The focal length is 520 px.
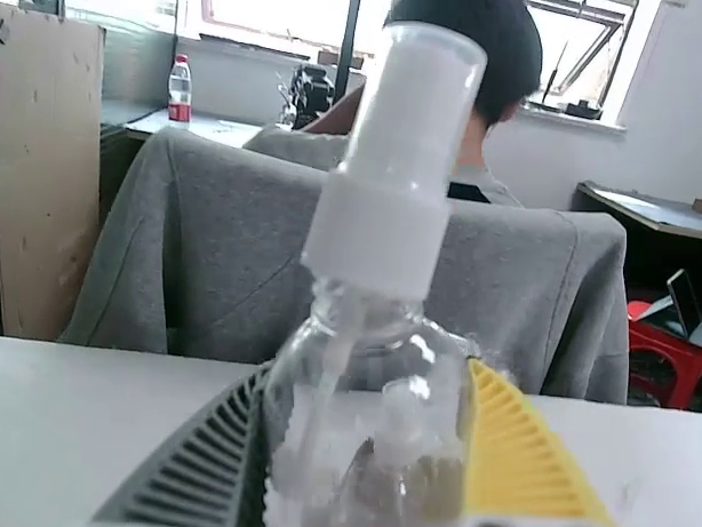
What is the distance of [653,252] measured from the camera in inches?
92.66

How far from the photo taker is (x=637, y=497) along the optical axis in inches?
16.57

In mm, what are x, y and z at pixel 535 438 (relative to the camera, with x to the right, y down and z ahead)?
(43, 41, 122)

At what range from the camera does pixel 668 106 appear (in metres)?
2.696

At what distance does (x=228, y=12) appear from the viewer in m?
2.374

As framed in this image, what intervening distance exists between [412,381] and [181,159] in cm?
36.1

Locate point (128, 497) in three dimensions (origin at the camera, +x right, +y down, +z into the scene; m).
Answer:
(-0.044, 0.046, 0.102)

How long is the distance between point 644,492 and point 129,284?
1.550 ft

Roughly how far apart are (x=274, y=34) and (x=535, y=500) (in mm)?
2588

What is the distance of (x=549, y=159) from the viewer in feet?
9.103

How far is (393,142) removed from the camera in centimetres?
12.0

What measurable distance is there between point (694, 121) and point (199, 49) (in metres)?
2.512

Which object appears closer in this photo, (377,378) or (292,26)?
(377,378)

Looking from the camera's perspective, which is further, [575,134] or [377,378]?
[575,134]

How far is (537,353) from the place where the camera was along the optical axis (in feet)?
1.793

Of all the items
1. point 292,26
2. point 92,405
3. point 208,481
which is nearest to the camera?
point 208,481

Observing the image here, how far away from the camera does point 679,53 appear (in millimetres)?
2611

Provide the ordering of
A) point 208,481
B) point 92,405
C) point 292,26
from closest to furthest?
point 208,481 < point 92,405 < point 292,26

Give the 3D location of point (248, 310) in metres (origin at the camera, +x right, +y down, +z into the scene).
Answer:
(-0.096, 0.044, 0.485)

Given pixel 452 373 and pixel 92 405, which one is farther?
pixel 92 405

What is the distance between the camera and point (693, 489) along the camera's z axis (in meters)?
0.444

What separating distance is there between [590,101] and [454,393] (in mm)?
3085

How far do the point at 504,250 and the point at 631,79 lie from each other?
8.697 ft
